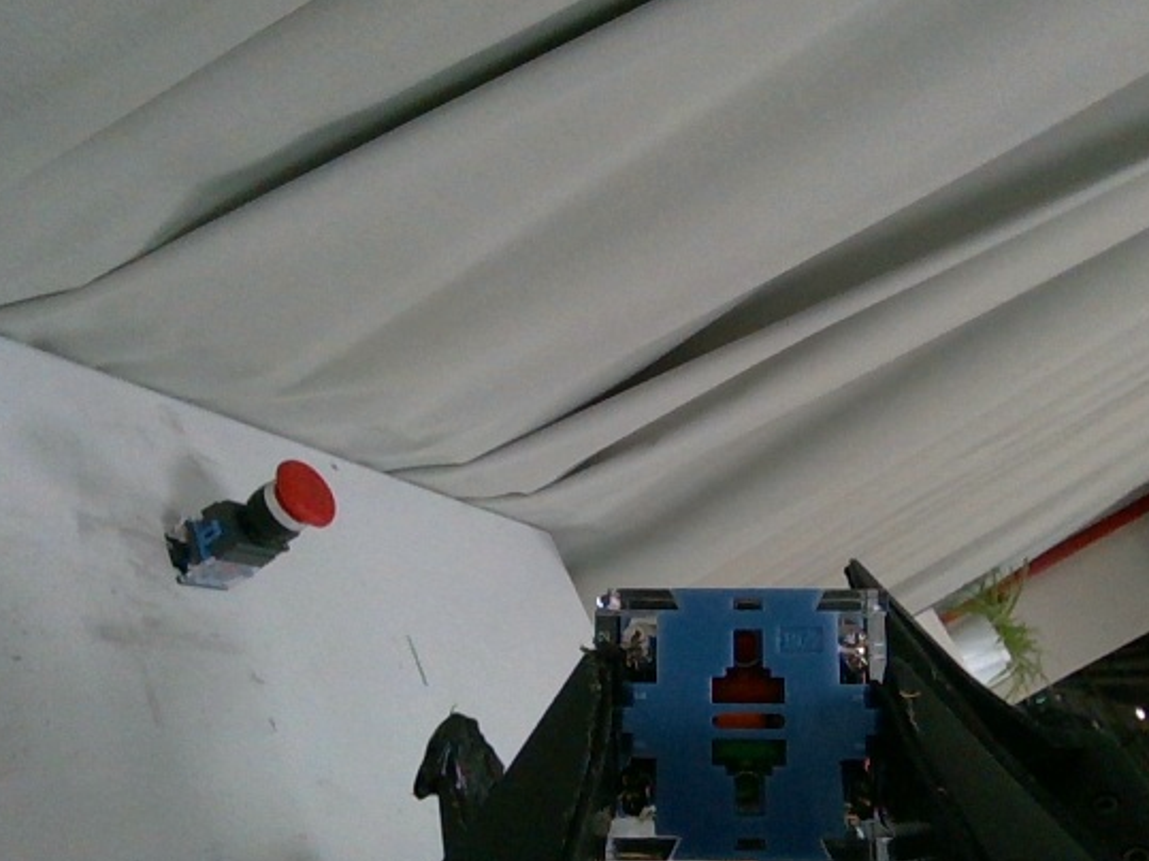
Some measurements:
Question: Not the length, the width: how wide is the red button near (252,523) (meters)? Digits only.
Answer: 0.035

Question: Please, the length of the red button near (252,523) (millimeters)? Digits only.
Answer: 84

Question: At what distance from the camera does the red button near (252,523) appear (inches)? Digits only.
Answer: 16.3

